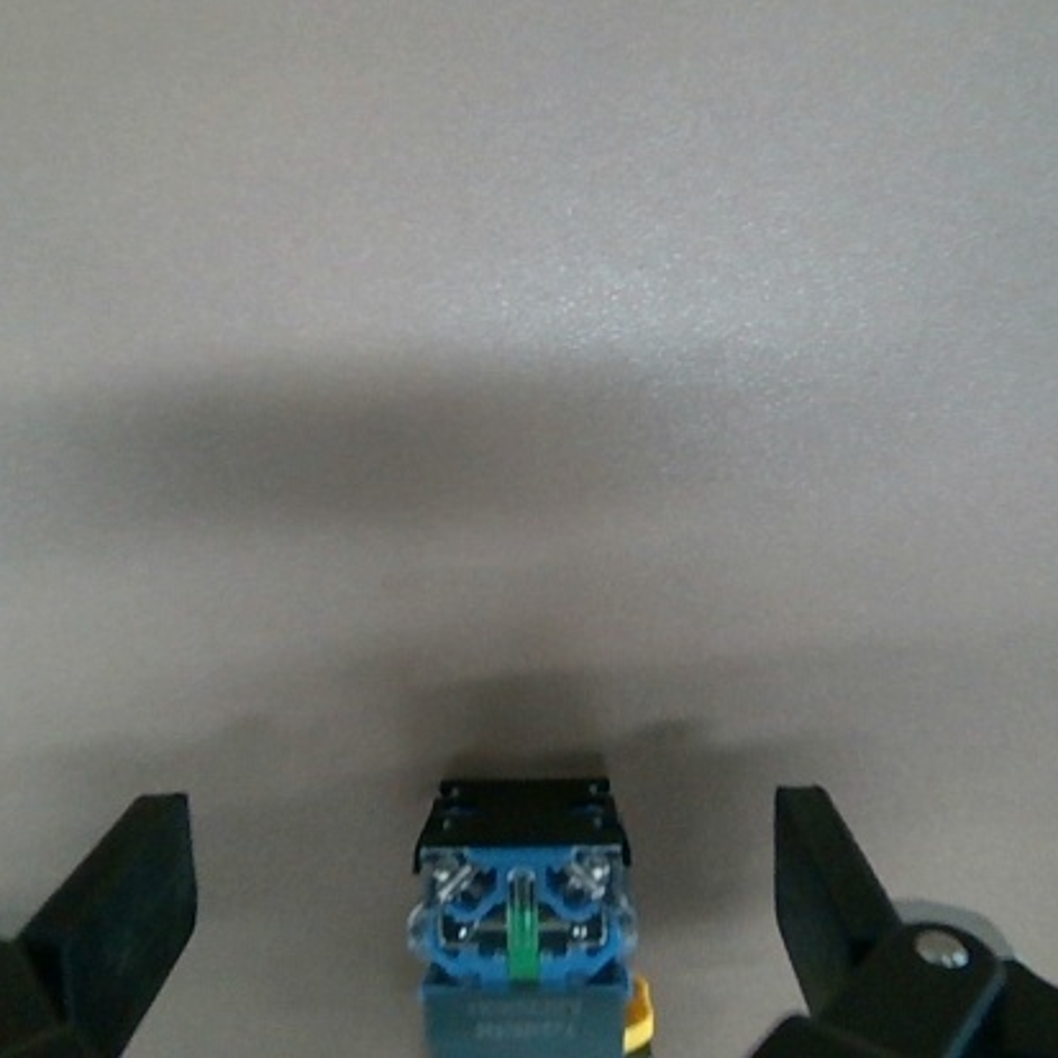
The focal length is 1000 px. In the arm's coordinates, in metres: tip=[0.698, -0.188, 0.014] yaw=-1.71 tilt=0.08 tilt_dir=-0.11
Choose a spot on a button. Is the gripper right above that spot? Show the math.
Button: at (523, 918)
Where the gripper would land: (487, 785)
Gap right in the picture ≈ 0.006 m
Gap up in the picture ≈ -0.016 m
Picture right, in the arm's axes = (cos(yaw), sin(yaw)) = (cos(-1.71), sin(-1.71)) = (-0.139, -0.990)
Picture up, in the arm's axes = (-sin(yaw), cos(yaw)) = (0.990, -0.139)
Move = gap right · picture right + gap up · picture up = 0.006 · (-0.139, -0.990) + (-0.016) · (0.990, -0.139) = (-0.017, -0.004) m
Goal = tip + move = (0.698, -0.188) + (-0.017, -0.004) = (0.681, -0.192) m
Distance to move = √((-0.017)² + (-0.004)²) = 0.017 m
Lined up (within 0.02 m)? 0.017 < 0.02, so yes
